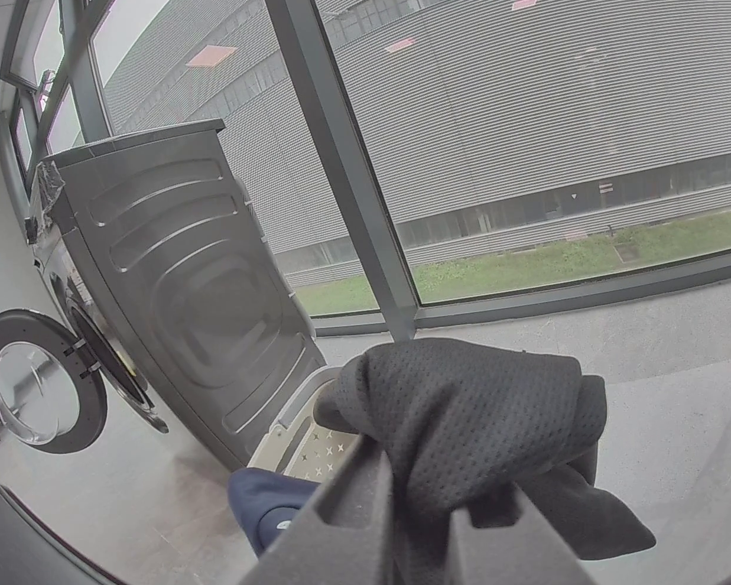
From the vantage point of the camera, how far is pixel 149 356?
1.573 ft

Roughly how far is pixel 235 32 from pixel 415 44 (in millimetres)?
640

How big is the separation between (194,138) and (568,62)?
3.107 feet

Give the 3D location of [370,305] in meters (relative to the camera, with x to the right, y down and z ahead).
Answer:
(0.022, 0.056, 1.281)

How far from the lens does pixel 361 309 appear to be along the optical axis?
4.306ft

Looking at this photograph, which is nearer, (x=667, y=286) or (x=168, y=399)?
(x=168, y=399)

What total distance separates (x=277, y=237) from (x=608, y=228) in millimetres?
1223

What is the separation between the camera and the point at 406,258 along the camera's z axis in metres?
1.088

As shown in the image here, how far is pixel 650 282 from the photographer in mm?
711

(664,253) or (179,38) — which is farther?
(179,38)

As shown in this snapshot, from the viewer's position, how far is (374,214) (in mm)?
937

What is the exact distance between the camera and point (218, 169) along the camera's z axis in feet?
2.040

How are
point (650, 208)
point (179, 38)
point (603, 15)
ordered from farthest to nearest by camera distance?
point (179, 38)
point (650, 208)
point (603, 15)

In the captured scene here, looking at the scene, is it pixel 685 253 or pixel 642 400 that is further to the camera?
pixel 685 253

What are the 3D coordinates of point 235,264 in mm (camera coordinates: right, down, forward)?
(-286, -56, 655)

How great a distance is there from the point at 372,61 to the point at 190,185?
627mm

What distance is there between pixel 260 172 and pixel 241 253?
0.584m

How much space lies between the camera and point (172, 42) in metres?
0.889

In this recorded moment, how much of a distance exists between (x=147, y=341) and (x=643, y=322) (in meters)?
1.175

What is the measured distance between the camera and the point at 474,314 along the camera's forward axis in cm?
100.0

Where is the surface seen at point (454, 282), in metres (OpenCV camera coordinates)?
(0.318, -0.033, 1.067)

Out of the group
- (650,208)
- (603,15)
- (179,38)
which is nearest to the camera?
(603,15)

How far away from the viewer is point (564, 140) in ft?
2.216
